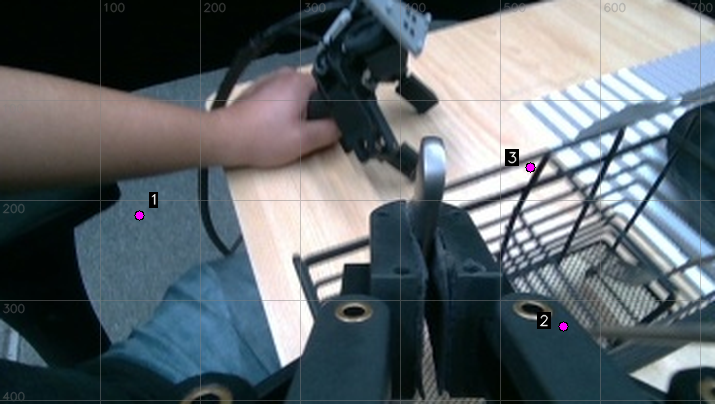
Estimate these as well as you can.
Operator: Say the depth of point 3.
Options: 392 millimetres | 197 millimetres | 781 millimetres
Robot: 392 millimetres
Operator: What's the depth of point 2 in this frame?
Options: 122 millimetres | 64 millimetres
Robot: 64 millimetres
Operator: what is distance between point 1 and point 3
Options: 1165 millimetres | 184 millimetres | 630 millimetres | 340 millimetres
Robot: 1165 millimetres
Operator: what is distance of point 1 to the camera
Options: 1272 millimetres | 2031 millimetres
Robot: 1272 millimetres
